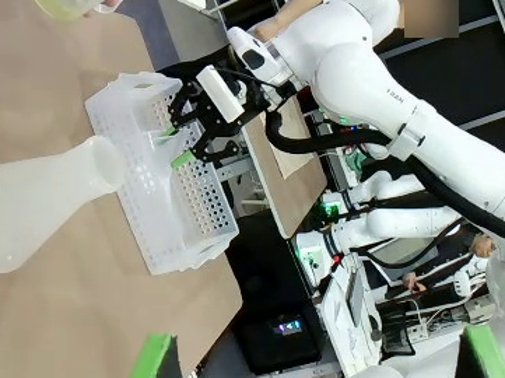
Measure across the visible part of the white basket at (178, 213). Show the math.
Actual size ≈ 29.2 cm
Edges: (124, 75), (199, 265)
Size in the image = sqrt((199 - 124)^2 + (265 - 75)^2) = 204 px
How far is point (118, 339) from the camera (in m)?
0.564
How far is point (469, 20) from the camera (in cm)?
429.6
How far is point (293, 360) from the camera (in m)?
2.830
